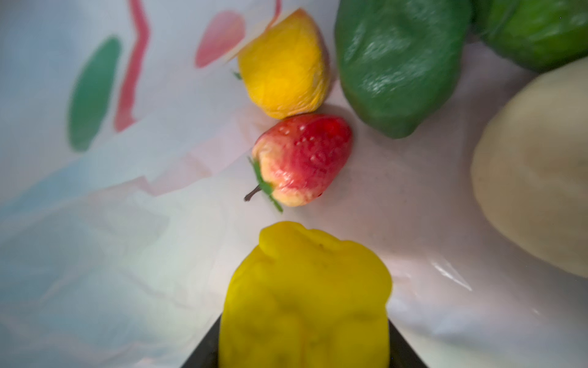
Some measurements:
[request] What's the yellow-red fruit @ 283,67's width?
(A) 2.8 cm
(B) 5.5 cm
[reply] B
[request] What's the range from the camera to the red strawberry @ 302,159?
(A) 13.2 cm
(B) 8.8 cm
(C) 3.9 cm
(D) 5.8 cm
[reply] A
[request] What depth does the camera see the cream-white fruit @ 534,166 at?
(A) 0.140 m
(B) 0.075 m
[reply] B
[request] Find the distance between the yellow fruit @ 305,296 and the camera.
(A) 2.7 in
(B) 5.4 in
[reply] A
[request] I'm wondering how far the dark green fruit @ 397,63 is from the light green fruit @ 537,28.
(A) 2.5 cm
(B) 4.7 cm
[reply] B
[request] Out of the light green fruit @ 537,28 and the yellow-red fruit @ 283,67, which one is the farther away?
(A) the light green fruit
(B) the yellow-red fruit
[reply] B
